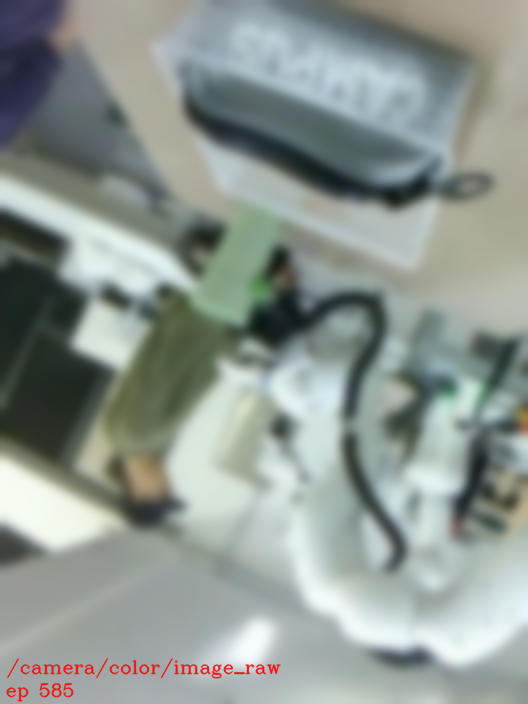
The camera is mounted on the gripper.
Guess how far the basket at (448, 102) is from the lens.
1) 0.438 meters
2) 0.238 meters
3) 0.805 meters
1
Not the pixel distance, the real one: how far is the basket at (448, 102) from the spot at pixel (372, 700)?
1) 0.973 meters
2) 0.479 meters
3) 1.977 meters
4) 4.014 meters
4
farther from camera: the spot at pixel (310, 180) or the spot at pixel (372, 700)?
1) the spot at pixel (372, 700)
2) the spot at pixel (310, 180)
1
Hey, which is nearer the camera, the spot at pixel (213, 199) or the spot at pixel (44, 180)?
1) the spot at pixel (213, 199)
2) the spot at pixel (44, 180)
1
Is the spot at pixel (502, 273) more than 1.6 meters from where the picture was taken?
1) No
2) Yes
1
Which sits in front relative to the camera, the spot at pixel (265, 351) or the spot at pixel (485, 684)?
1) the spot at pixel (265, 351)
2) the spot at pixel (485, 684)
1
